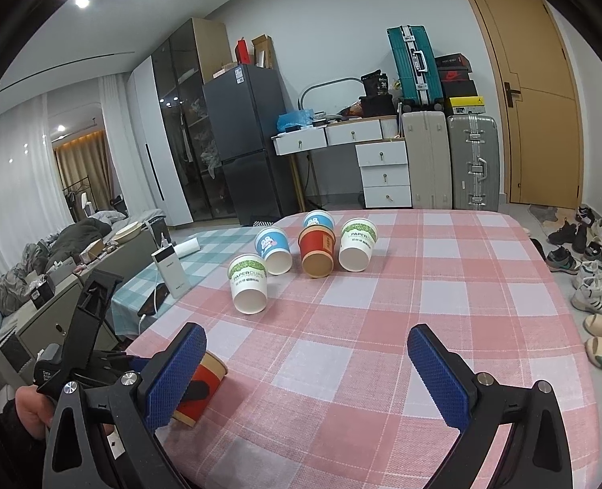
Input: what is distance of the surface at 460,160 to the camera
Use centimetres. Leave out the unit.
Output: 132.7
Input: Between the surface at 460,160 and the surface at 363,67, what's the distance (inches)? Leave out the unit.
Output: 46.0
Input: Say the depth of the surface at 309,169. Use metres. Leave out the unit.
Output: 2.320
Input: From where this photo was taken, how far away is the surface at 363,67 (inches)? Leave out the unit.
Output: 66.5
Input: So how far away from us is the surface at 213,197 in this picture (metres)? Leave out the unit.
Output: 2.568
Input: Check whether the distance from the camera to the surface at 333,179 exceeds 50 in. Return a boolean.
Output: True
